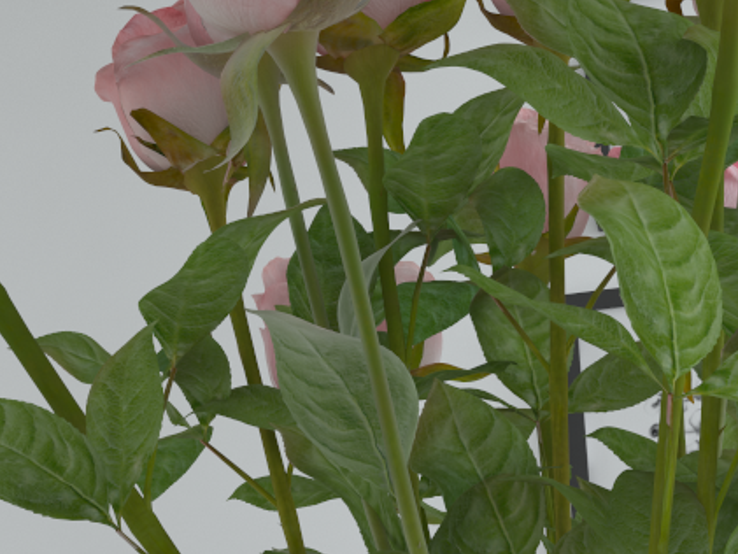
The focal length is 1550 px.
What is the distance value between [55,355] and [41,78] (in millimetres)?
1395

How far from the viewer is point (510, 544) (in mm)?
428

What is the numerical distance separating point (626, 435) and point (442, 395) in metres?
0.05

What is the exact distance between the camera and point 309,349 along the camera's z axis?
39 cm

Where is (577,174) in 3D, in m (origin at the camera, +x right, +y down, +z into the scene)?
(0.06, -0.03, 0.46)

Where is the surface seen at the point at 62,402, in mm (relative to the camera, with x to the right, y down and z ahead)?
(-86, 35, 428)

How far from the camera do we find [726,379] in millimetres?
340

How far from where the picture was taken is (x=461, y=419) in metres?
0.42

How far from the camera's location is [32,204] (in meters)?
1.78

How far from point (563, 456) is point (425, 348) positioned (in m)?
0.16

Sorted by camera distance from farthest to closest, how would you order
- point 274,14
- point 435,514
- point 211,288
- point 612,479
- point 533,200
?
point 612,479
point 435,514
point 533,200
point 211,288
point 274,14

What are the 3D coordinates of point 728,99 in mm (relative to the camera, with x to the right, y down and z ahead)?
(80, -39, 359)

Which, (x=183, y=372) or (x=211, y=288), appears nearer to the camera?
(x=211, y=288)

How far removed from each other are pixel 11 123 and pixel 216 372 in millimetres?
1430

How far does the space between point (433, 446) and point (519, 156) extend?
195 millimetres

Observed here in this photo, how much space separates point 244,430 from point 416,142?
1199mm

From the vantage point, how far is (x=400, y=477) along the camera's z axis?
14.6 inches

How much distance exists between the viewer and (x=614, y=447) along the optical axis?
0.43 metres

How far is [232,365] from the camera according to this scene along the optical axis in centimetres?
164

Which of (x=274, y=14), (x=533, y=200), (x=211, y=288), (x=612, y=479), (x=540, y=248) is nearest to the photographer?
(x=274, y=14)

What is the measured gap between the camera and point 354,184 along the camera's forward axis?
66.4 inches

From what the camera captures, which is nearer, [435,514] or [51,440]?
[51,440]

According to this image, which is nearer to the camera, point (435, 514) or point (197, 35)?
point (197, 35)
